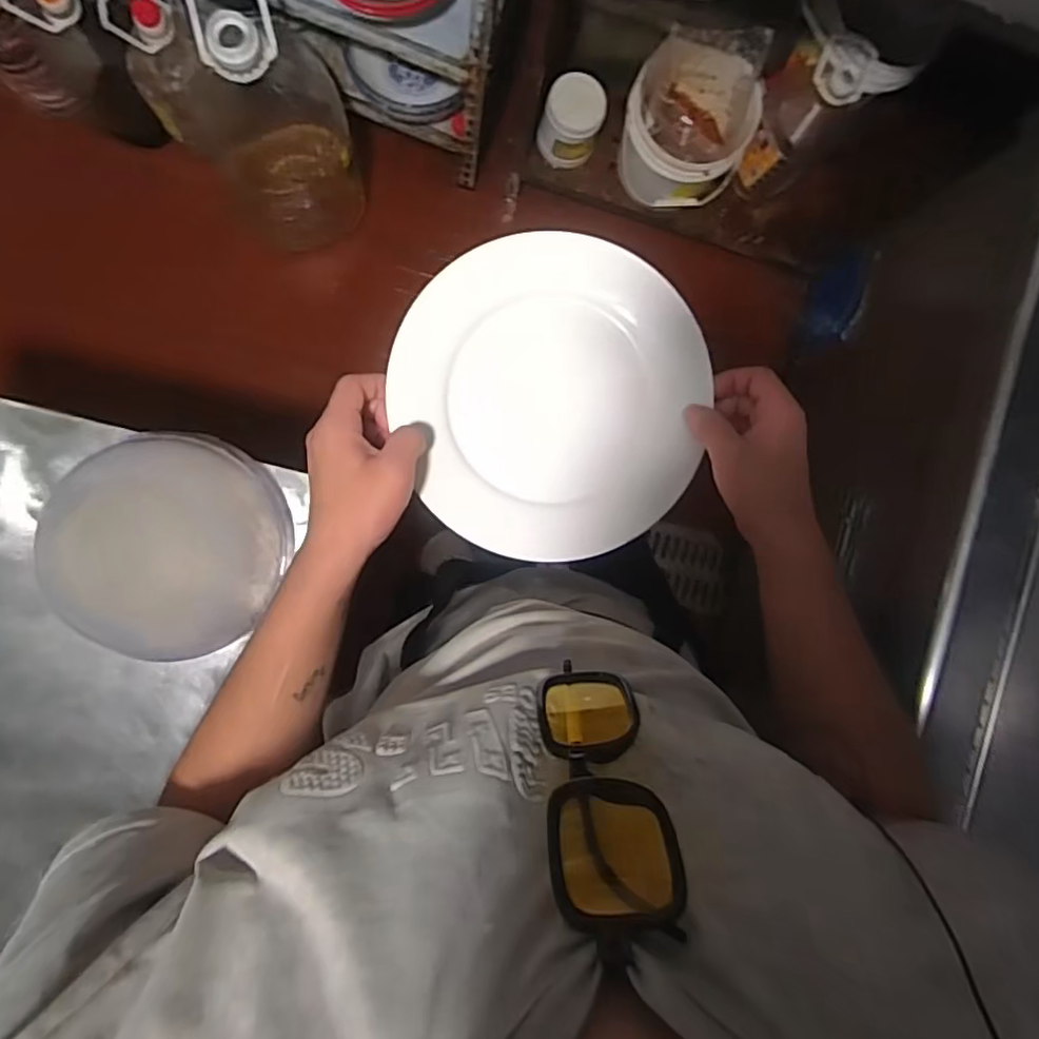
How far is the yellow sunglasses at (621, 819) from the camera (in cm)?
25.8
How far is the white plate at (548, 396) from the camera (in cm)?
49.2
